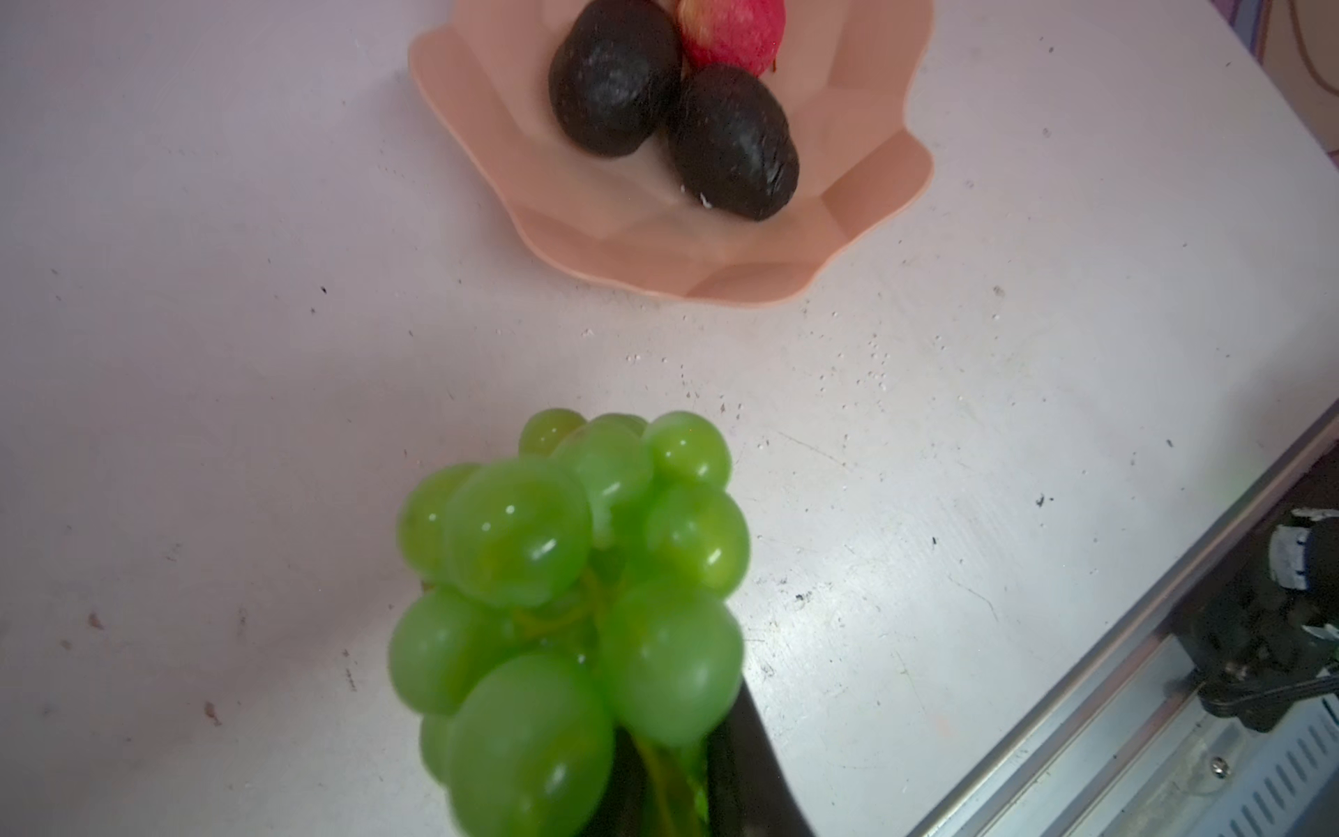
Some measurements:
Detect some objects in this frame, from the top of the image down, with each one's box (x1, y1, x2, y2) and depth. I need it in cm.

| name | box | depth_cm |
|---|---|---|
| dark avocado | [549, 0, 682, 157] | 22.2 |
| pink bowl | [409, 0, 933, 306] | 26.7 |
| dark avocado | [669, 64, 799, 221] | 23.1 |

